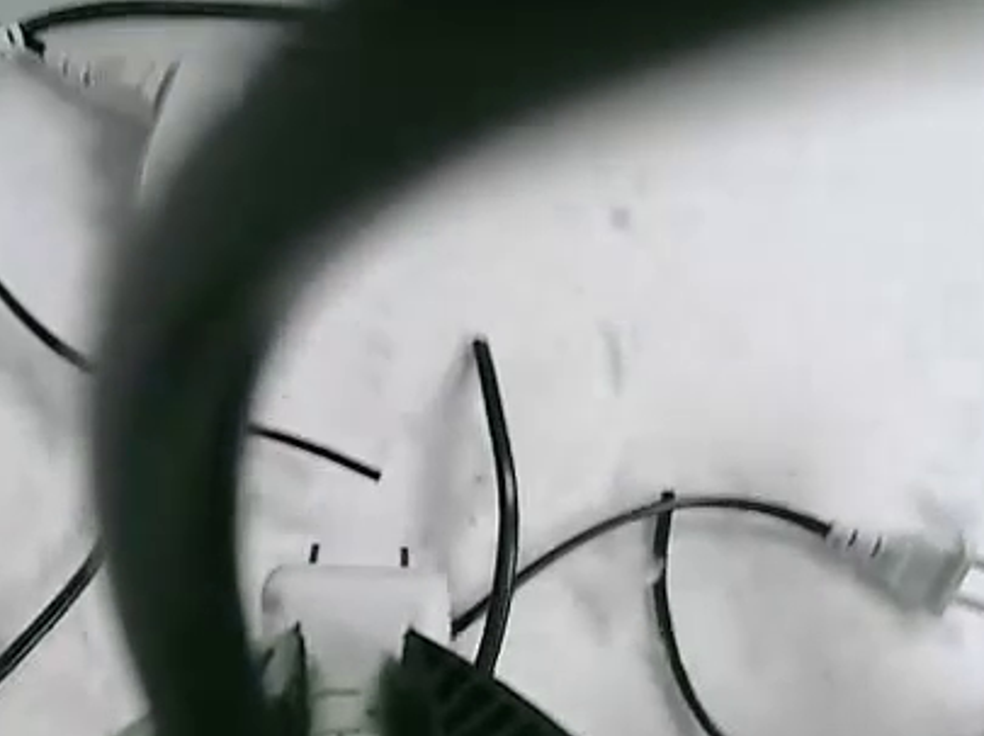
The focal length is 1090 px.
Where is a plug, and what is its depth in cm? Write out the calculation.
Location: (919, 569)
Edge pixels: (921, 612), (927, 534)
Span in pixels = √((927 − 921)² + (612 − 534)²) = 78 px
Physical span ≈ 2.2 cm
Distance from the camera = focal length × physical span ÷ span in pixels = 1090 × 2.2 ÷ 78 = 30.7 cm
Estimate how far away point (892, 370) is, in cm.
31.9
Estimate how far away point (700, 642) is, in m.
0.289
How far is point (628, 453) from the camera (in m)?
0.303
